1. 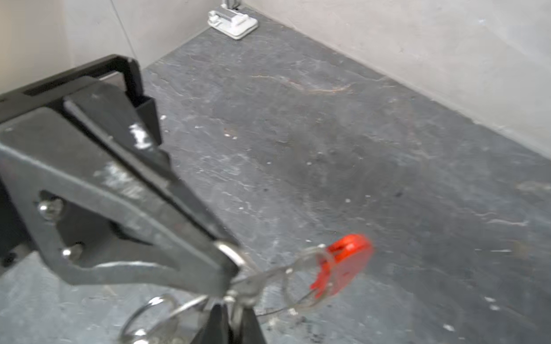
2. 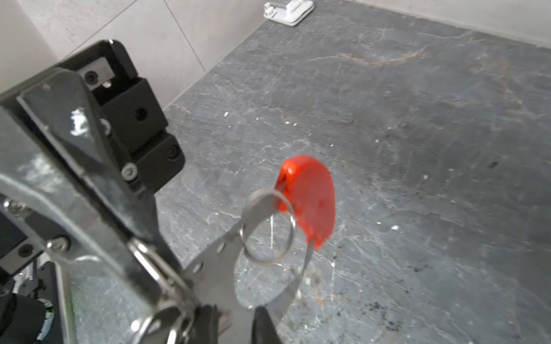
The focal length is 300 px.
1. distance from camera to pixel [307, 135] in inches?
18.2 inches
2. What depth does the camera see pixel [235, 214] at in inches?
16.8 inches
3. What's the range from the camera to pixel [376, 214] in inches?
14.6 inches
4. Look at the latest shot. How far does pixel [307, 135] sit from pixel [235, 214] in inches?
6.1 inches
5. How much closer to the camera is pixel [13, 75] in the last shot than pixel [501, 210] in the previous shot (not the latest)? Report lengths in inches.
11.8 inches
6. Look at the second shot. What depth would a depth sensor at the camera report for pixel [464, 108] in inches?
16.0 inches
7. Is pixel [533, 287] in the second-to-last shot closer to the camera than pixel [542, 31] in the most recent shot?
yep
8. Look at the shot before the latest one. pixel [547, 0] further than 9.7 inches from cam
yep
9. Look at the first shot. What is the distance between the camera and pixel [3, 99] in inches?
3.6 inches
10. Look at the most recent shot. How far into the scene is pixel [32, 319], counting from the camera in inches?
15.7 inches
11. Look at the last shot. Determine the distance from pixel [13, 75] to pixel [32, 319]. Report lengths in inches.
17.8 inches
